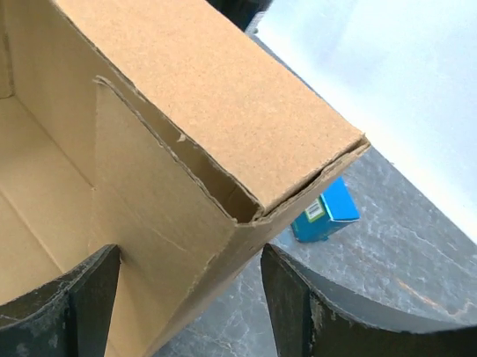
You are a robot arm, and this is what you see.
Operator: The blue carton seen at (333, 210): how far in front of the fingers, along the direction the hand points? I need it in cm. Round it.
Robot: 12 centimetres
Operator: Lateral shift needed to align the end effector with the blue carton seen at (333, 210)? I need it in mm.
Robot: right by 131 millimetres
